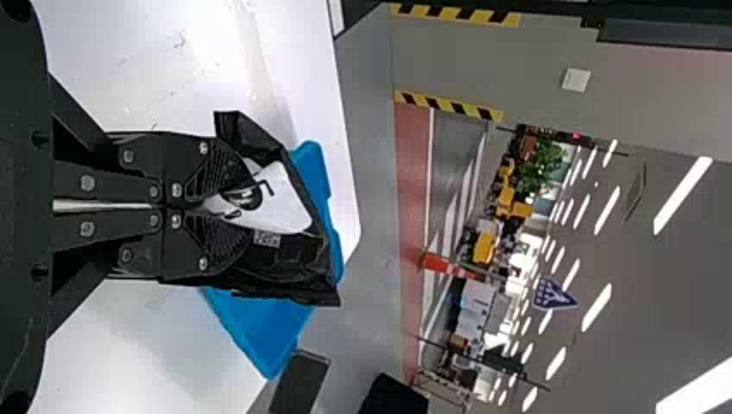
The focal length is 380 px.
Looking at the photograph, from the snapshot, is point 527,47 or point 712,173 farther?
point 712,173

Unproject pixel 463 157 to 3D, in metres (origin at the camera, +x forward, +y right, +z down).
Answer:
(5.845, 1.519, -0.749)

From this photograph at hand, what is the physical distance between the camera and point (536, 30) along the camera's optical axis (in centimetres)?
204.4

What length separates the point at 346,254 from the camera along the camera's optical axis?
2.897 ft

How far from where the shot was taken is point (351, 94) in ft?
7.400

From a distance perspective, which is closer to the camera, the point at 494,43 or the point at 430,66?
the point at 494,43

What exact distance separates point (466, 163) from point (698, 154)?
13.859ft

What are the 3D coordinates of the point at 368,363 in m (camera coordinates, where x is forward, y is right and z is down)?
(4.384, 0.026, 1.858)

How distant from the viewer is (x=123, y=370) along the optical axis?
1.361 ft

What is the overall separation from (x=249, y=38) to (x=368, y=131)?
2209 mm

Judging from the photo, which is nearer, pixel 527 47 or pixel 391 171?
pixel 527 47

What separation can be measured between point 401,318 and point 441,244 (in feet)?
5.159

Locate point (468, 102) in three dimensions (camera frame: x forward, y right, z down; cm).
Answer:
(251.8, 69.0, -69.7)

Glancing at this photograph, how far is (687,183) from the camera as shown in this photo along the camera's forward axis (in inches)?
156.18

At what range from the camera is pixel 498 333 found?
8.996 m

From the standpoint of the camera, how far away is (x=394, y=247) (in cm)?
403.3

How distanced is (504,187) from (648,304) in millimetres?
6068

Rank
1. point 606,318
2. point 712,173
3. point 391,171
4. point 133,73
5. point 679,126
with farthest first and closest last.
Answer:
point 606,318 → point 712,173 → point 391,171 → point 679,126 → point 133,73

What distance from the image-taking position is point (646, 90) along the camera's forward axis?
77.70 inches

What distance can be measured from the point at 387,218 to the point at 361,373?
1.955 metres

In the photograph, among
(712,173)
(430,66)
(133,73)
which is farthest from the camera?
(712,173)

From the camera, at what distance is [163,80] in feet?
1.211

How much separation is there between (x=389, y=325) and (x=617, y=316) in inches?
113.77
